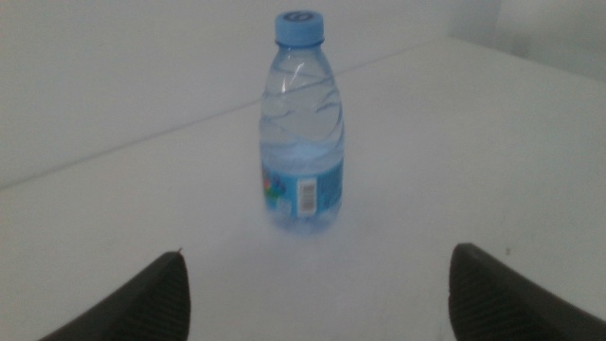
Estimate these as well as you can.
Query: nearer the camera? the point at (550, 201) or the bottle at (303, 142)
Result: That's the bottle at (303, 142).
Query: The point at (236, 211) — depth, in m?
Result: Its depth is about 0.389 m.
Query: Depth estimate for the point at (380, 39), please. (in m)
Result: The camera is 0.634 m from the point at (380, 39).
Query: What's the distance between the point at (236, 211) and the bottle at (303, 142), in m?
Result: Best guess: 0.128 m.
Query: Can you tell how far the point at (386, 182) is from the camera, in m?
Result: Roughly 0.418 m from the viewpoint.
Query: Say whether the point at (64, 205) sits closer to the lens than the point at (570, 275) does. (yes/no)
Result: no
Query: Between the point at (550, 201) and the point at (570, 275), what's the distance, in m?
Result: Close to 0.087 m.
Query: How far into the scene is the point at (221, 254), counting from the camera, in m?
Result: 0.341 m.
